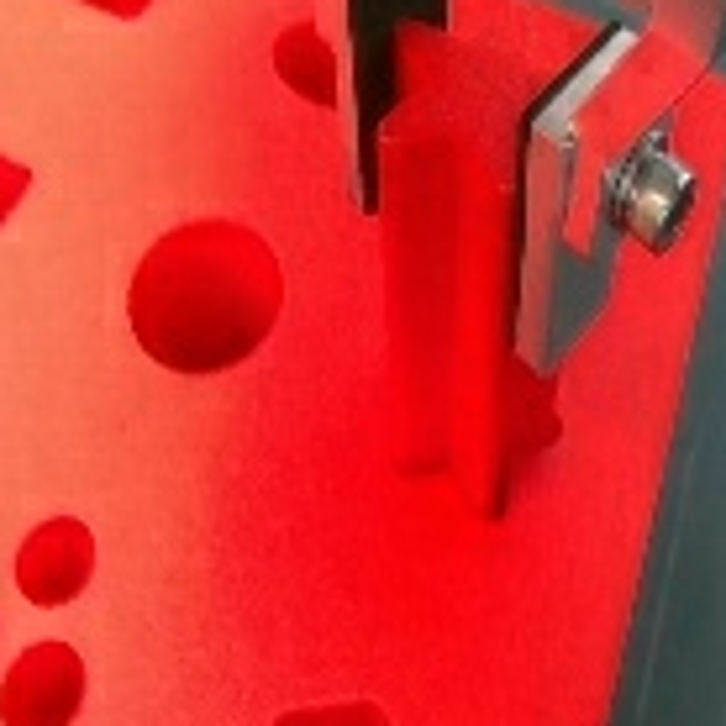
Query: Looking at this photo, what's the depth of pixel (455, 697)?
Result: 149 mm.
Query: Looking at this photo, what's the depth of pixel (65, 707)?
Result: 161 mm.
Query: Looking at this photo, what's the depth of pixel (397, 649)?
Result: 153 mm.
